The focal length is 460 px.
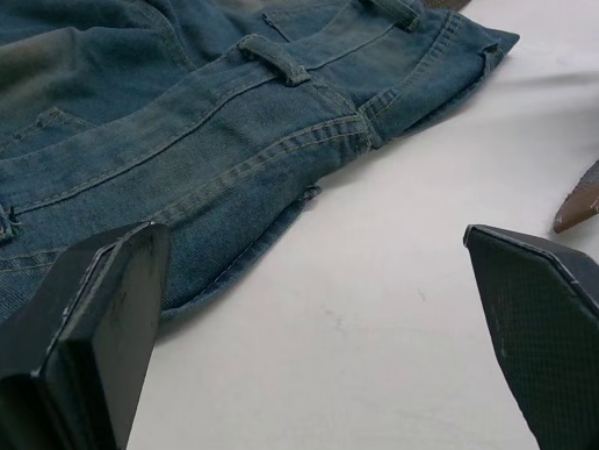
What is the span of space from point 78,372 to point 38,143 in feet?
0.758

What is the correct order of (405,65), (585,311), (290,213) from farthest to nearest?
1. (405,65)
2. (290,213)
3. (585,311)

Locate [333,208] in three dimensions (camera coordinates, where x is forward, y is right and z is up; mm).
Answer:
(253, 18, 9)

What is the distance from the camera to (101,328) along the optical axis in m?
0.060

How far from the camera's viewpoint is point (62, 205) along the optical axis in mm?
220

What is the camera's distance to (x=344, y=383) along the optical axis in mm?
187

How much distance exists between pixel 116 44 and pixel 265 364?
0.785ft

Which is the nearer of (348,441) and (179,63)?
(348,441)

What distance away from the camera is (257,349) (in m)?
0.193

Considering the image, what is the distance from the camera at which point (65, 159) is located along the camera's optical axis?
0.240 metres

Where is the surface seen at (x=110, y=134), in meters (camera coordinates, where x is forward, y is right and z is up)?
(0.257, -0.108, 0.052)

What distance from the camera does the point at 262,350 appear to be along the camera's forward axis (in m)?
0.193

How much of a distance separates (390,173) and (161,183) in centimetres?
13.2

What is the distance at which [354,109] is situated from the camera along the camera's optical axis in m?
0.268

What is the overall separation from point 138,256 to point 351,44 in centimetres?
29.9

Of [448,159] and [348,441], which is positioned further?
[448,159]

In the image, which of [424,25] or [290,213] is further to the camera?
[424,25]

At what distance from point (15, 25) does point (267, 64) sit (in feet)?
0.649

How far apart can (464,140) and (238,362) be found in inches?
8.17

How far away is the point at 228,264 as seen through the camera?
214 millimetres

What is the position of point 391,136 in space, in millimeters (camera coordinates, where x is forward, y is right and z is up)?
(285, 56, 54)

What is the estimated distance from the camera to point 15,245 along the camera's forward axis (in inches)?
7.91

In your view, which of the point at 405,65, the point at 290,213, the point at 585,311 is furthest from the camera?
the point at 405,65
